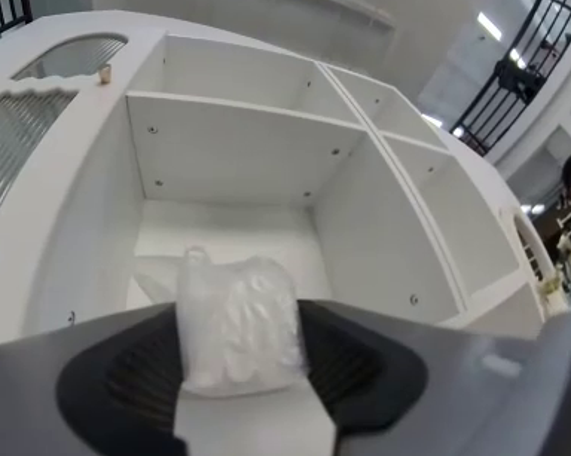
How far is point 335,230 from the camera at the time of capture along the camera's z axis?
468 millimetres

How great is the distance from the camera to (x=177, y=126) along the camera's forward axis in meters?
0.28

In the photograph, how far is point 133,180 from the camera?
1.009 ft

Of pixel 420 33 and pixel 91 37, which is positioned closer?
pixel 91 37

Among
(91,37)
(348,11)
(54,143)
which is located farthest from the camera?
(348,11)

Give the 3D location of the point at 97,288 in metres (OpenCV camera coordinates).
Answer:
(-0.207, 0.079, 0.199)

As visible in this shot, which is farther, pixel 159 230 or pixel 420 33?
pixel 420 33

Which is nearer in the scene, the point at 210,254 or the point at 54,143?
the point at 54,143

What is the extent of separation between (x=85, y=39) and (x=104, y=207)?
0.43 meters

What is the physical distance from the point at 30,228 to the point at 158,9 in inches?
188.67

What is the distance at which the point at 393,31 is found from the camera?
3642mm

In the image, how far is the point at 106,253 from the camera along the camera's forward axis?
8.78 inches

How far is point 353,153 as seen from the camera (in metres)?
0.41

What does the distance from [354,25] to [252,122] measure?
5.32 metres

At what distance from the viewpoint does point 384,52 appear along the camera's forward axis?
13.343 feet

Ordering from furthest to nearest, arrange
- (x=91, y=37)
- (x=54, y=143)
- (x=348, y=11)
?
(x=348, y=11)
(x=91, y=37)
(x=54, y=143)

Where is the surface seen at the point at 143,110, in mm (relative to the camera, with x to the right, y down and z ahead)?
(-195, -162, 243)

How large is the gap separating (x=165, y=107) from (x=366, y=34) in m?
5.54

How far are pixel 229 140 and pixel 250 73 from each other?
325 millimetres

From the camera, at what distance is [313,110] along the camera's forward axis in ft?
1.75

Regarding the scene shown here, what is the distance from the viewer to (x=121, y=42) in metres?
0.28

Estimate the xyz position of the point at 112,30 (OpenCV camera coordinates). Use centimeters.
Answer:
(-37.0, -43.8, 28.2)

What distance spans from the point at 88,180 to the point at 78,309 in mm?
128
